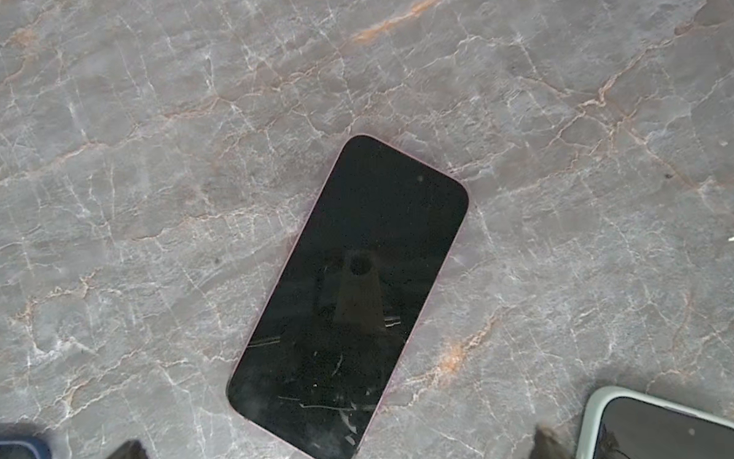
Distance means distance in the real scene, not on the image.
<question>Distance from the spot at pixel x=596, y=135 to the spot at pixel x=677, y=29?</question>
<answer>Roughly 73 mm.</answer>
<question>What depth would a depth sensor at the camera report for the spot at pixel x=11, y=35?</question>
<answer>Roughly 219 mm.</answer>
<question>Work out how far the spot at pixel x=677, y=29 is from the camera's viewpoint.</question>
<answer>Roughly 239 mm.</answer>
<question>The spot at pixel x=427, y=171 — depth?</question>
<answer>Roughly 213 mm.</answer>
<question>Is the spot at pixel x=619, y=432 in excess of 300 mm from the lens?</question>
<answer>No.</answer>
